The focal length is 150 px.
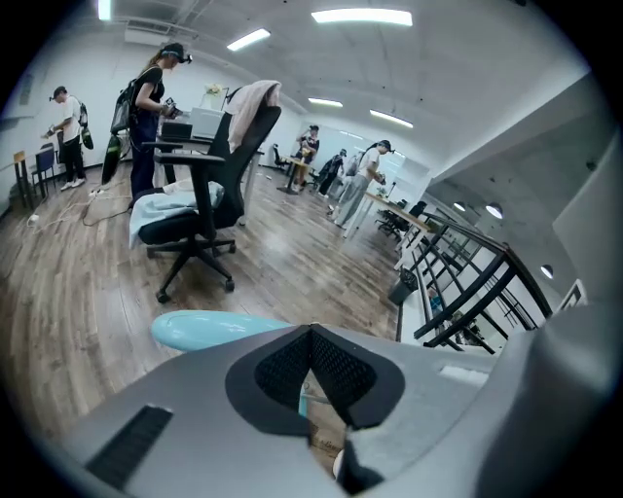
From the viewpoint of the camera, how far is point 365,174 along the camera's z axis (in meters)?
2.067

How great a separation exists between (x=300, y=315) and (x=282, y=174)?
212.77 inches

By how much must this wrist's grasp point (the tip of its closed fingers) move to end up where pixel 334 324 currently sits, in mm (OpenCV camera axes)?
(156, 446, 819)

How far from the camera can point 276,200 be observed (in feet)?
8.192

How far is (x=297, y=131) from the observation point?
16.939ft

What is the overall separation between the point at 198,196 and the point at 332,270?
1.226 metres

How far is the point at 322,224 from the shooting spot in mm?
2371

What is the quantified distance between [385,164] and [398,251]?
10.740 feet

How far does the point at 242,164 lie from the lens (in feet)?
2.026

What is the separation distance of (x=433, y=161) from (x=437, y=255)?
4102 mm

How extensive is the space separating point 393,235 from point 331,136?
4.148 m

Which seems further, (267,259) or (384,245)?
(384,245)

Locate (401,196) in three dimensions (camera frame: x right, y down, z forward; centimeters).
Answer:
(335.9, -198.3, 473.1)

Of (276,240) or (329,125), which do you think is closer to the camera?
(276,240)

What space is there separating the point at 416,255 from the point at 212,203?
2843mm

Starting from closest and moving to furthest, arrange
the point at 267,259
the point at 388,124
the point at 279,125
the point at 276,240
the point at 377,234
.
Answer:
the point at 267,259, the point at 276,240, the point at 377,234, the point at 388,124, the point at 279,125

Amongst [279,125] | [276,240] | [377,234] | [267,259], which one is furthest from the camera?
[279,125]

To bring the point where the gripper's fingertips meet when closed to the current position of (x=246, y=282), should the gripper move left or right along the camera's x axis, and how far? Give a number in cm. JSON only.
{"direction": "left", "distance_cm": 43.9}

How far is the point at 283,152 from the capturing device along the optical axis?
5445 millimetres

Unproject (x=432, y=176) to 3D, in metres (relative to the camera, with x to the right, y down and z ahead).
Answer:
(3.798, -2.308, 3.497)

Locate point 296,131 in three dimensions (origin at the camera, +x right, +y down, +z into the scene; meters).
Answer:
(-0.565, -4.963, 5.136)

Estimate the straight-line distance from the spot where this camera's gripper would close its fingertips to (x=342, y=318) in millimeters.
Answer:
1010

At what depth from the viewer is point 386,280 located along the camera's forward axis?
166.9cm

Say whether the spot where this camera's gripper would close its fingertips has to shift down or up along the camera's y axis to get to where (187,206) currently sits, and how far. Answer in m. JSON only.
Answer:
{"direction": "up", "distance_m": 0.242}

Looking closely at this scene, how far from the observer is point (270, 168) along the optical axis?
5.265 metres

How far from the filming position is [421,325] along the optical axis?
106.0cm

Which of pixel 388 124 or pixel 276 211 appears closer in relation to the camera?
pixel 276 211
